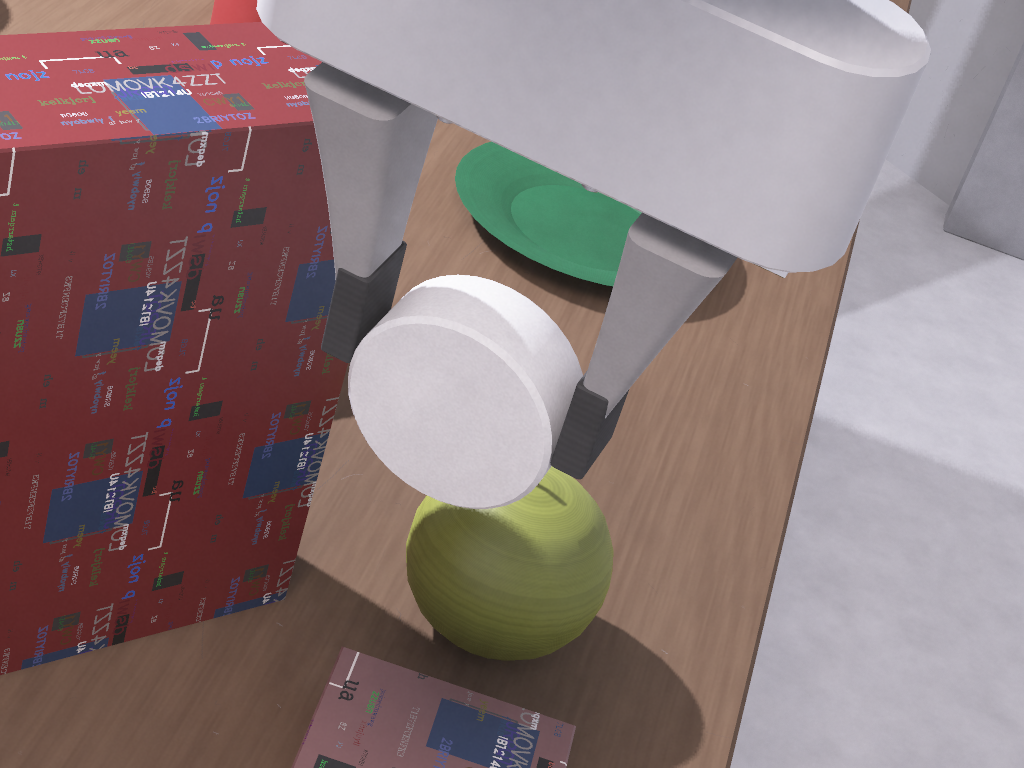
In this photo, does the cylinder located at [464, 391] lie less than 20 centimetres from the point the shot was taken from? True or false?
False.

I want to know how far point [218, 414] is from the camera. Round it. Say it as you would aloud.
Sixty-four centimetres.

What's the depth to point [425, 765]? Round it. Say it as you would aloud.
Sixty-three centimetres.

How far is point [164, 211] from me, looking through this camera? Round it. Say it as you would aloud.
Fifty-seven centimetres.

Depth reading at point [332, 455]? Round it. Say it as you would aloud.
Eighty centimetres.

